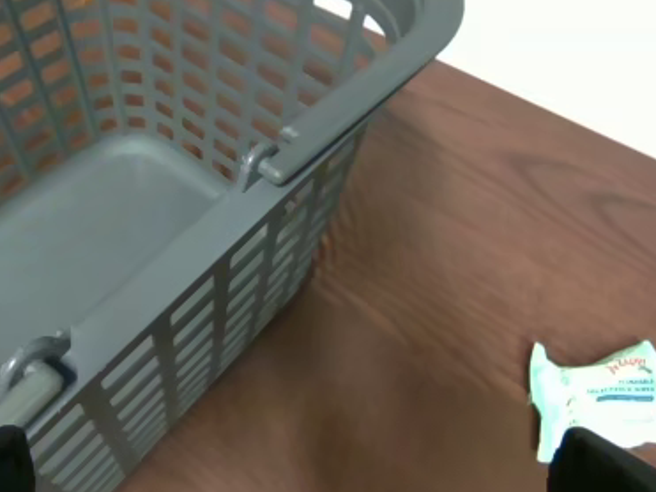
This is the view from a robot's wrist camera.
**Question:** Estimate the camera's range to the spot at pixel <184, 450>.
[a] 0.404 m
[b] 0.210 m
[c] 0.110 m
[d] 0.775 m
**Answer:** a

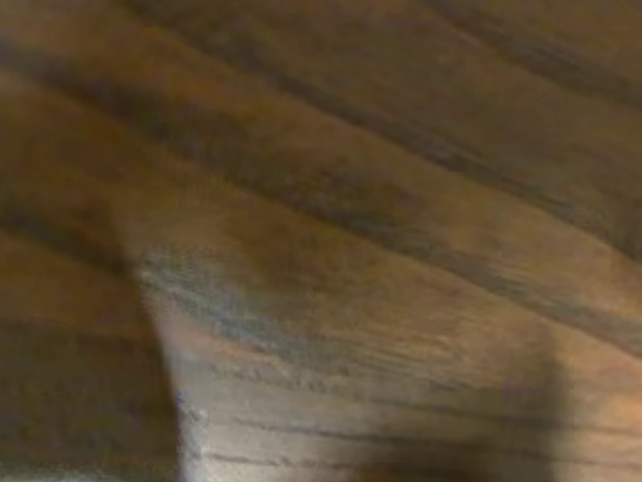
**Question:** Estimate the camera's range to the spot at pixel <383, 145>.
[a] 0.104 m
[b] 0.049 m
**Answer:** a

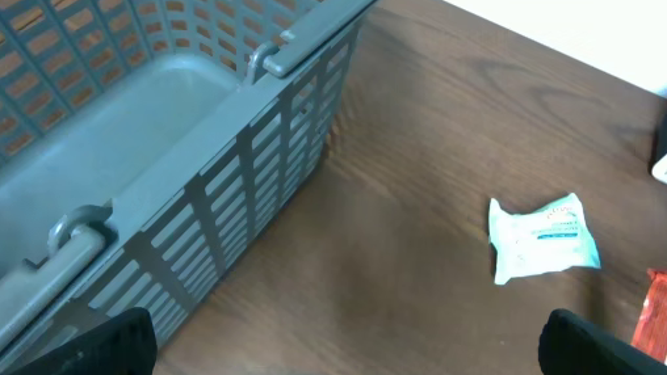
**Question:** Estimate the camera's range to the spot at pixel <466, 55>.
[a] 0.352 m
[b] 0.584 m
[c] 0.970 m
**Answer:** b

